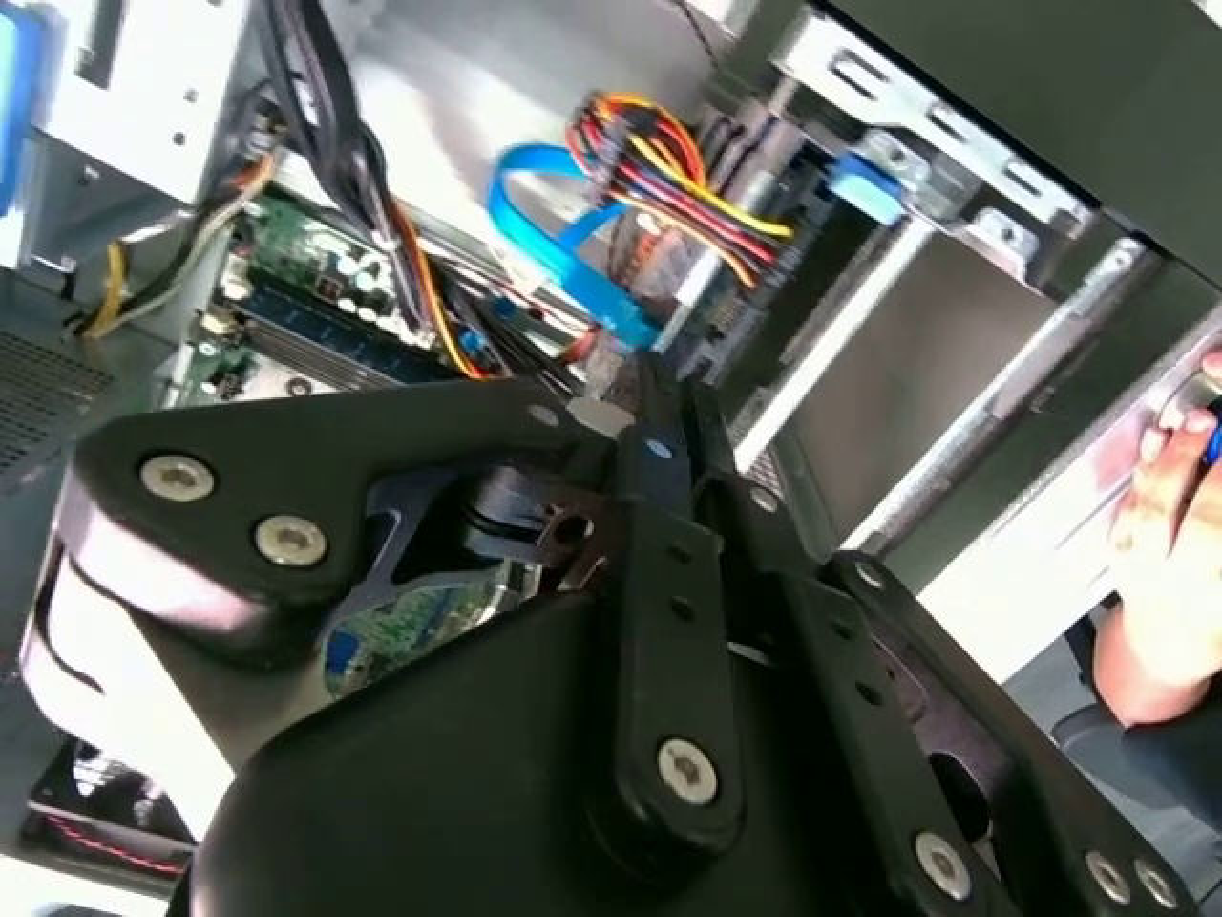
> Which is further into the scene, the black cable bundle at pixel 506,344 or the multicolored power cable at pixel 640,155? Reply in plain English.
The black cable bundle is farther.
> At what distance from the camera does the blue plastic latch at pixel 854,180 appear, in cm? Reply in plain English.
Depth: 17.0 cm.
